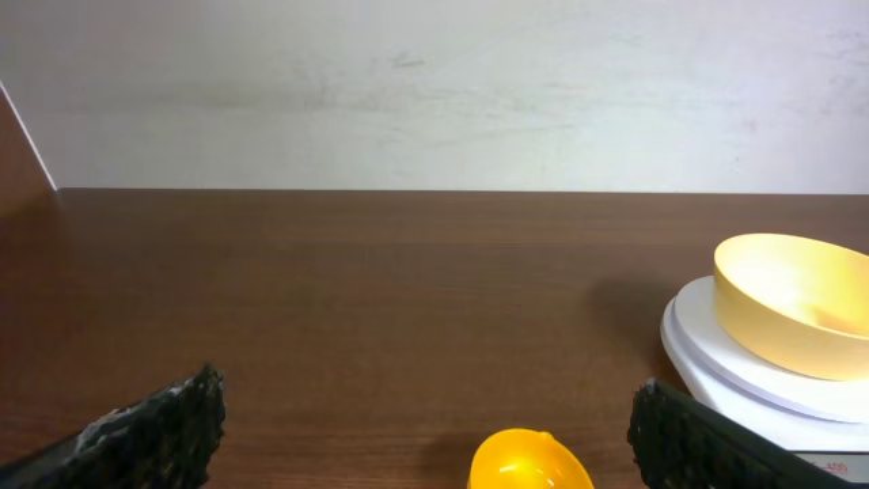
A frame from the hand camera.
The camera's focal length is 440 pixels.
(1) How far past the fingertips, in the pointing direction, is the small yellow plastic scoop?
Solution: Roughly 0.098 m ahead of the tips.
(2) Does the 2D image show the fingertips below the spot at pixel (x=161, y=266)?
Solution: Yes.
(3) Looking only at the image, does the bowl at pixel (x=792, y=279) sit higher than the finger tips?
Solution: Yes.
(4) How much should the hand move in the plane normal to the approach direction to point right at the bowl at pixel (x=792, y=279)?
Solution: The sideways and vertical offset from the gripper's axis to the bowl at pixel (x=792, y=279) is 0.276 m right and 0.100 m down.
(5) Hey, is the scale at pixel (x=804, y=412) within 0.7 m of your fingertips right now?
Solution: yes
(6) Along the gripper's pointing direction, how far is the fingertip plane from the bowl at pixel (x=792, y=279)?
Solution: Roughly 0.221 m.
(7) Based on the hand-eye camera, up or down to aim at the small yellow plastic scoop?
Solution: Go down.
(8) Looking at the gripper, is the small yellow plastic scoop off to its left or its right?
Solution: For the small yellow plastic scoop, it's right.
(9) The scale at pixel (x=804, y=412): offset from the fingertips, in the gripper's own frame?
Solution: You'd move 0.226 m right, 0.136 m down and 0.124 m forward.
